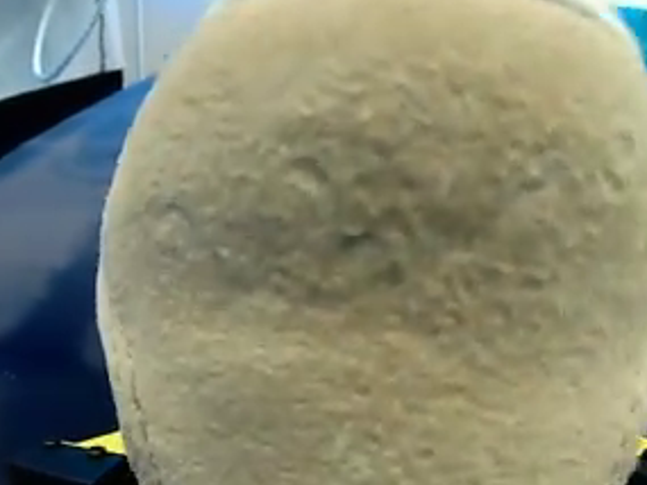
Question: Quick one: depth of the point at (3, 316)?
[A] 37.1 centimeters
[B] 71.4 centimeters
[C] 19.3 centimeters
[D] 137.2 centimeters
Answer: [C]

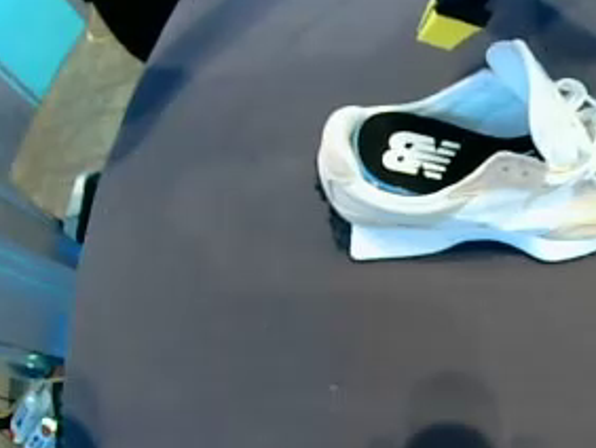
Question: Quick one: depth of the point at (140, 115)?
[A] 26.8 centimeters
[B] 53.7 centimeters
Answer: [B]

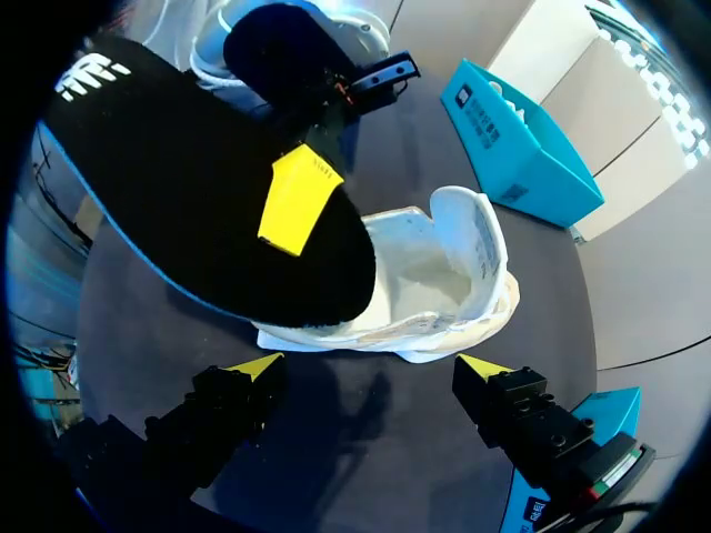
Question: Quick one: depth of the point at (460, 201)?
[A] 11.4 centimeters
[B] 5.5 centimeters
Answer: [A]

